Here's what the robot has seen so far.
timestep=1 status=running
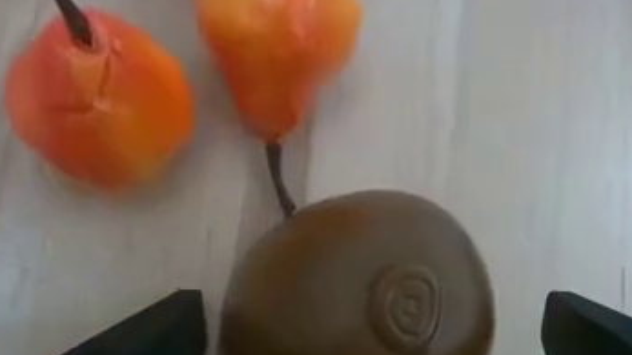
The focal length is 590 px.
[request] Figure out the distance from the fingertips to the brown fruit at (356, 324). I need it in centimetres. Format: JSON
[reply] {"value_cm": 2.1}
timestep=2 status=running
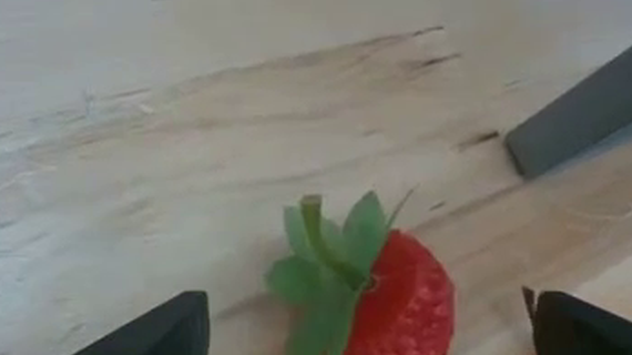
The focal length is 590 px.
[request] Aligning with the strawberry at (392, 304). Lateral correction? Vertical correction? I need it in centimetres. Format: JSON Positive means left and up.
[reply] {"left_cm": -0.2, "up_cm": 0.0}
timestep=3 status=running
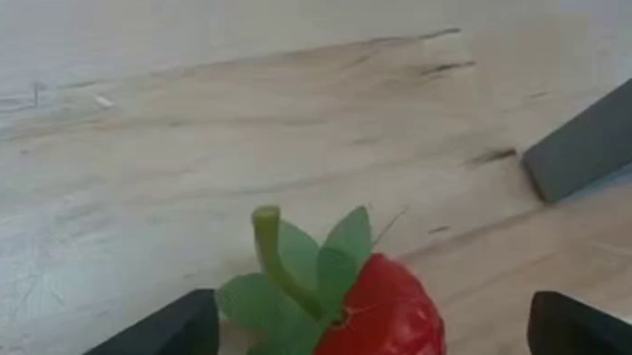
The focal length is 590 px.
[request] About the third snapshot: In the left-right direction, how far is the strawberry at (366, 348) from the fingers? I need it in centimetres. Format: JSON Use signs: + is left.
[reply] {"left_cm": 0.4}
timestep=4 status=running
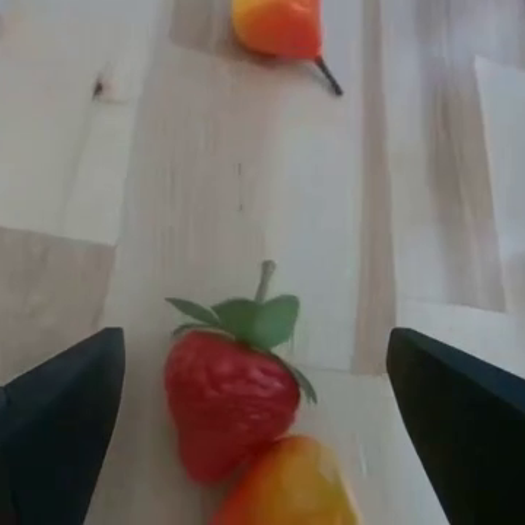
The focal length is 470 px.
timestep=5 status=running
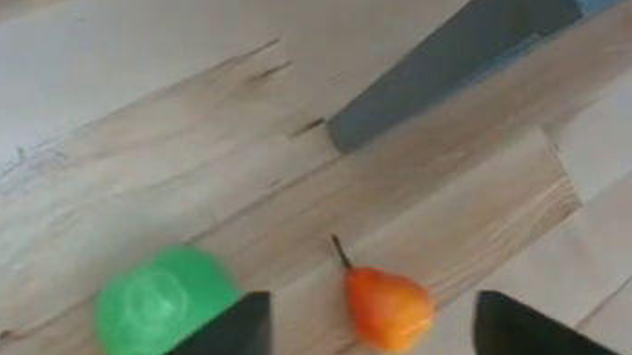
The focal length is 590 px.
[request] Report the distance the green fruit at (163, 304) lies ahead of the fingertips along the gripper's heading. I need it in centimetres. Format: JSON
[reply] {"value_cm": 7.1}
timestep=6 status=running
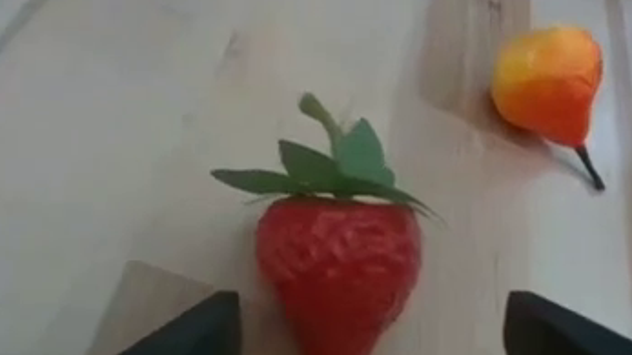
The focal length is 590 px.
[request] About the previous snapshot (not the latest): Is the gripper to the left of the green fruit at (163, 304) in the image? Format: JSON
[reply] {"value": false}
